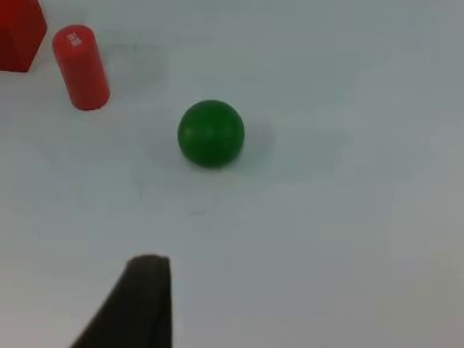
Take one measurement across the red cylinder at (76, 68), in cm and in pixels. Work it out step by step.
Physical span ≈ 2.7 cm
Edges: (61, 73), (100, 62)
Span in the image = √((100 - 61)² + (73 - 62)²) = 41 px
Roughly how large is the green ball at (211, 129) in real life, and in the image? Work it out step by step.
Physical span ≈ 4.3 cm
Edges: (211, 101), (211, 167)
Span in the image = 167 - 101 = 66 px
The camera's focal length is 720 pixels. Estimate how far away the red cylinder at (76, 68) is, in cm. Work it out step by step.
Distance from the camera = focal length × physical span / span in the image = 720 × 2.7 / 41 = 47.4 cm
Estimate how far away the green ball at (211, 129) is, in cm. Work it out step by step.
Distance from the camera = focal length × physical span / span in the image = 720 × 4.3 / 66 = 46.9 cm
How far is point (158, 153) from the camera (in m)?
0.49
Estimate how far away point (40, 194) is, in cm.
47.1
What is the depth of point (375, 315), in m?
0.41
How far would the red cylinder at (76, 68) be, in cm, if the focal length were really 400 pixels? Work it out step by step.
Distance from the camera = focal length × physical span / span in the image = 400 × 2.7 / 41 = 26.3 cm
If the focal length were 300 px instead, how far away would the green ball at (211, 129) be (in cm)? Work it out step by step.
Distance from the camera = focal length × physical span / span in the image = 300 × 4.3 / 66 = 19.5 cm
